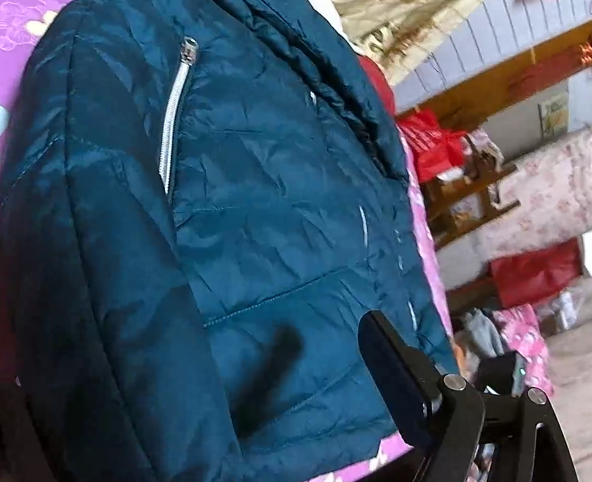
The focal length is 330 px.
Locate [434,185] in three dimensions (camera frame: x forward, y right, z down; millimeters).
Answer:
(1465, 673, -258)

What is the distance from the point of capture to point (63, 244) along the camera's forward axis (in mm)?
65

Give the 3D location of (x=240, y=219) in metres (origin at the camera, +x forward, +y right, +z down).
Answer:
(0.155, -0.027, -0.010)

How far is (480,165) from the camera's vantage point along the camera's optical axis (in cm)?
137.4

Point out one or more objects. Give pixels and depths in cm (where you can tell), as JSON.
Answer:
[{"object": "rolled pink quilt", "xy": [565, 180]}, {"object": "dark teal puffer jacket", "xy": [246, 202], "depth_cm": 16.4}]

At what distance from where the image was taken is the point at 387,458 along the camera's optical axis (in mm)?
273

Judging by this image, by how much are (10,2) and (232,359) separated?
0.741 ft

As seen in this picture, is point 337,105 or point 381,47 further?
point 381,47

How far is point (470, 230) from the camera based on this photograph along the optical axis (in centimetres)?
160.4

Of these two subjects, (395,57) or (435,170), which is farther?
(435,170)

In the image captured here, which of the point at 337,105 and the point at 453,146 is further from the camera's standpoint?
the point at 453,146

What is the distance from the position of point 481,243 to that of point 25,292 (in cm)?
205.5

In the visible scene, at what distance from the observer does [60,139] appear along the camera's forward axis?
73 mm

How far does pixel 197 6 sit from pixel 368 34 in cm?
105.1

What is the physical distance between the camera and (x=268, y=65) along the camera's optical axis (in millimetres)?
252

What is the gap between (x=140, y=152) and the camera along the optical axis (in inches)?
3.84

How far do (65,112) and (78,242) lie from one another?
0.045 m

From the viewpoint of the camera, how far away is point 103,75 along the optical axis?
9.6 centimetres
